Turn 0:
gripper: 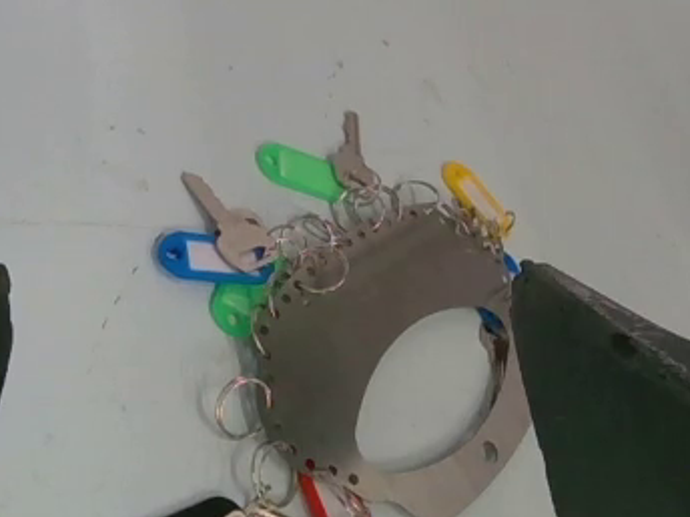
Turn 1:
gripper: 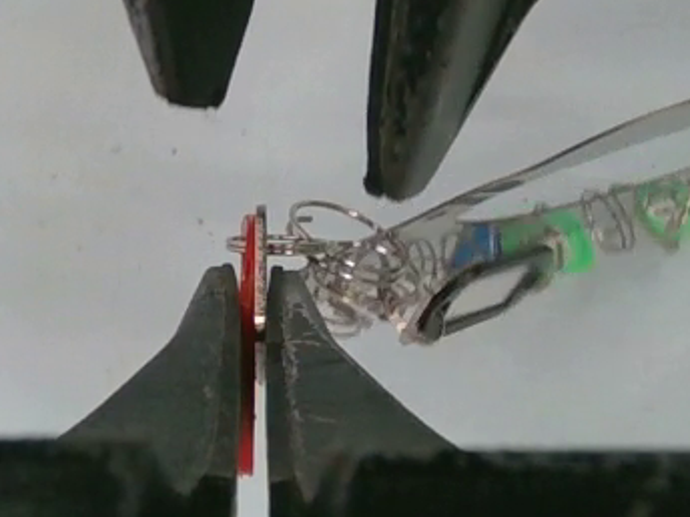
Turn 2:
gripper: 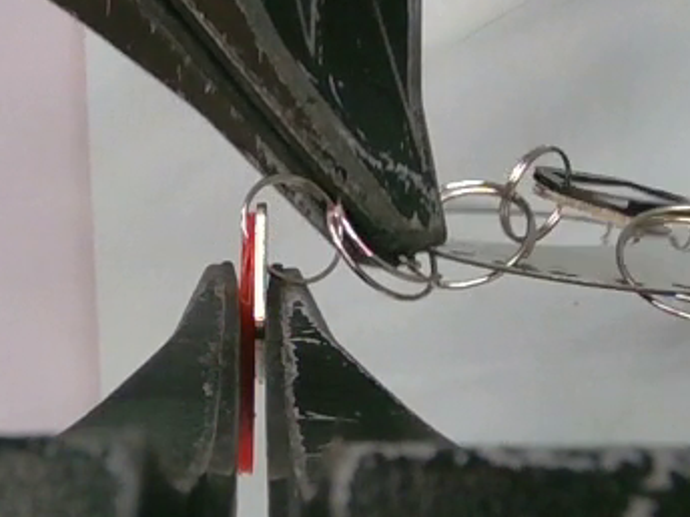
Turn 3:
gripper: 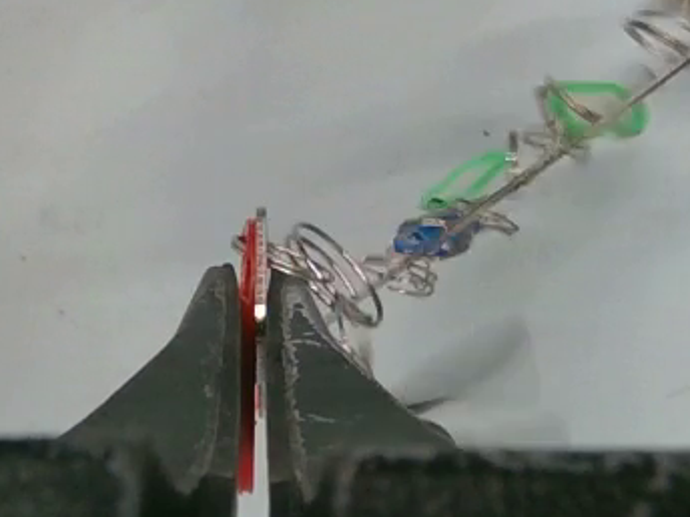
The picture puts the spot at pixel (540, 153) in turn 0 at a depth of 525 mm.
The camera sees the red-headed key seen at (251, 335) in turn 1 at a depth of 112 mm.
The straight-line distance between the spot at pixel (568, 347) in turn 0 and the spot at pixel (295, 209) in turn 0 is 269 mm.
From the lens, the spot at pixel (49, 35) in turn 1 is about 573 mm away.
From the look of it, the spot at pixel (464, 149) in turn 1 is 396 mm from the camera.
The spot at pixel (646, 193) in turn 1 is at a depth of 353 mm.
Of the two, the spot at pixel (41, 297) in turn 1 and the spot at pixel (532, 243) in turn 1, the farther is the spot at pixel (41, 297) in turn 1.
